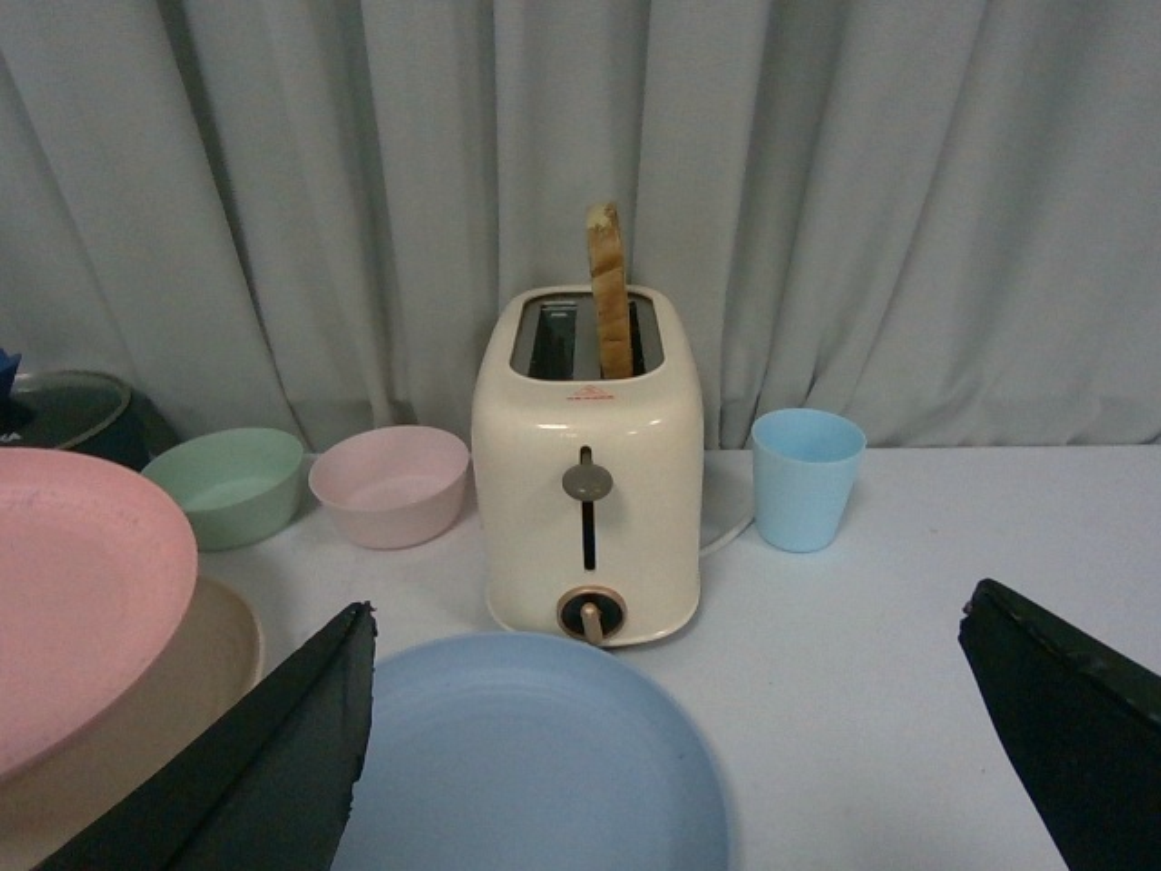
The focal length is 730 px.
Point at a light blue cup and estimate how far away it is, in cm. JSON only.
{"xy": [808, 476], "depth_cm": 46.7}
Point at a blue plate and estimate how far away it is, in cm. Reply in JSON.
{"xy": [528, 764], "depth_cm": 36.3}
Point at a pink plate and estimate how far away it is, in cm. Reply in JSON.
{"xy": [73, 581], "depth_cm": 36.3}
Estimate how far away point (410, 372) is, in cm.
57.1
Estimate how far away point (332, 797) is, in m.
0.087
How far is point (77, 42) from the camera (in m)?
0.439
